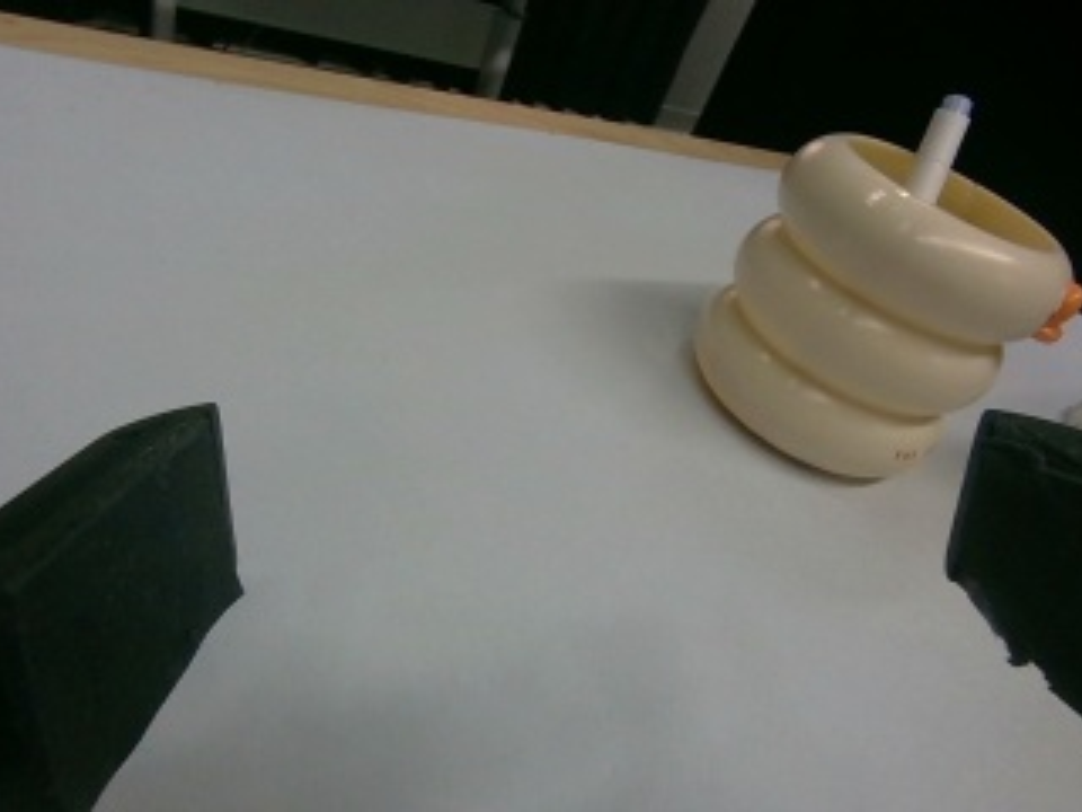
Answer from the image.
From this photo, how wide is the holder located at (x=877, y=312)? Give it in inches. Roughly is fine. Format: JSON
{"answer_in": 4}
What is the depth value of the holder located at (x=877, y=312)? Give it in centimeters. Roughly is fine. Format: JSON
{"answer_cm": 24}
